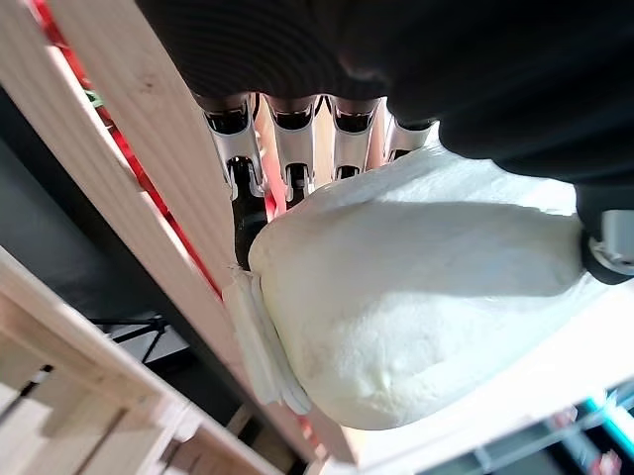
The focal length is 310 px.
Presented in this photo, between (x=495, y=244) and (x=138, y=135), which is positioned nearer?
(x=495, y=244)

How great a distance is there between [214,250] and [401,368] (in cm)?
23.8

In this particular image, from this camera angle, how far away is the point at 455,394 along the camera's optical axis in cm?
10.0

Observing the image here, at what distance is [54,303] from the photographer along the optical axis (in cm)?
32.1

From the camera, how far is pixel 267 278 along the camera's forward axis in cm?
10.1

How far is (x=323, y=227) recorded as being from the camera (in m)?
0.102

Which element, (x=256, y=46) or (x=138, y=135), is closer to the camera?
(x=256, y=46)

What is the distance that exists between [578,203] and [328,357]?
0.080 m

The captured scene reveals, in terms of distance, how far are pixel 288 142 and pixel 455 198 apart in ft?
0.213

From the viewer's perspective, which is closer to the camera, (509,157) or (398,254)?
(509,157)

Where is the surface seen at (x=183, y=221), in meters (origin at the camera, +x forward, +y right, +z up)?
(0.270, -0.122, 0.031)

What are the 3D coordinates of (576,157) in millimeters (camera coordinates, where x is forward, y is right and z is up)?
(61, 49, 19)

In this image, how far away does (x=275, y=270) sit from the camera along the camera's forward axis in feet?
0.329

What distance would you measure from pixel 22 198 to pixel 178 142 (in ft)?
0.587

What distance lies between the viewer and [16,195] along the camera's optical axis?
0.275 meters

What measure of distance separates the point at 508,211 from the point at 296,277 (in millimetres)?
76

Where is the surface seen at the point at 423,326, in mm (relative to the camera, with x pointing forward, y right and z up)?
(98, 31, -22)

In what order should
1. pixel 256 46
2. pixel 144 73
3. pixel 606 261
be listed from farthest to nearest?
pixel 144 73
pixel 606 261
pixel 256 46

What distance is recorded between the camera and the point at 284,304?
0.098 meters

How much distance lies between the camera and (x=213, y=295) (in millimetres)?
342

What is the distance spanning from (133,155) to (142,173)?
0.015m

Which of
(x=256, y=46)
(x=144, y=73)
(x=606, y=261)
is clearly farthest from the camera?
(x=144, y=73)

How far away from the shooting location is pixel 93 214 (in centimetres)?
28.1
